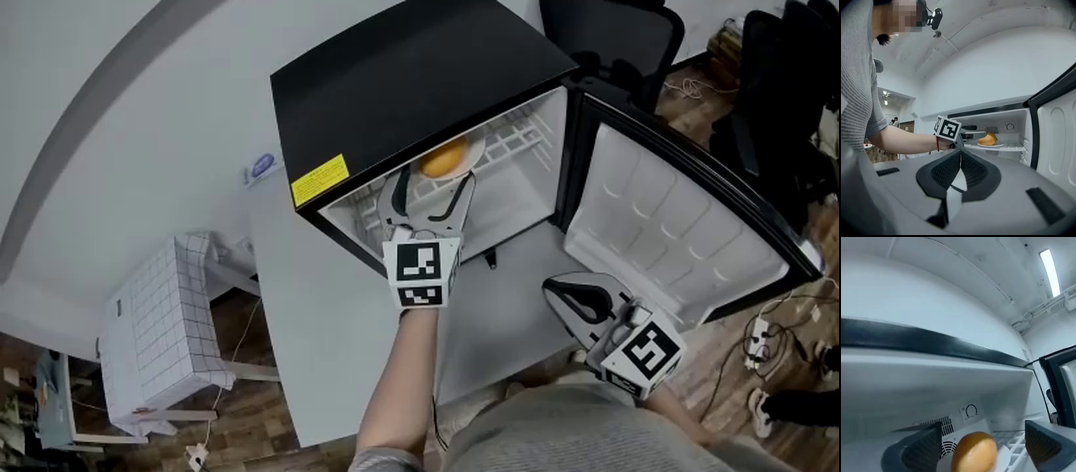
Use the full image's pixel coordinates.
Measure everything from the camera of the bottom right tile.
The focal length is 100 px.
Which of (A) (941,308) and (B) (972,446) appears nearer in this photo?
(B) (972,446)

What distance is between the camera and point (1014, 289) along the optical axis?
82.07 inches

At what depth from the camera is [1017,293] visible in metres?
2.16

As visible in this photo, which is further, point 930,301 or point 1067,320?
point 1067,320

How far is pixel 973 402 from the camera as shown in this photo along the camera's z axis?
0.32 m

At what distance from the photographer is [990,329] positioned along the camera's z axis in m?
1.90

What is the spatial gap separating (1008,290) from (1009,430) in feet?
9.41

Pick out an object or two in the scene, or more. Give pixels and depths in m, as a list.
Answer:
- orange-brown bun [973,458]: 0.084 m
- small white plate [1001,463]: 0.092 m

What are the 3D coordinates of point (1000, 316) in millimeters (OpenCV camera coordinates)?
(1157, -1146, 2686)

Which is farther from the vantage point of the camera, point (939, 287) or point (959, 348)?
point (939, 287)

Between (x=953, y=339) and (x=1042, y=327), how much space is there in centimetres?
396.6

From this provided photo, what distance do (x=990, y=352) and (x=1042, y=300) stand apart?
11.691ft

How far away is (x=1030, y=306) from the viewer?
242.1 cm

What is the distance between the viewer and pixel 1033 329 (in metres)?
2.94

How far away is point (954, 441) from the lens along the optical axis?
21.4 cm

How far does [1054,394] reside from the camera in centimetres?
15.2

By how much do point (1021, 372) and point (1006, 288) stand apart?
8.990ft

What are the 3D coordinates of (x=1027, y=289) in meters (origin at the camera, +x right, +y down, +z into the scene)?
(1.646, -1.804, 2.024)
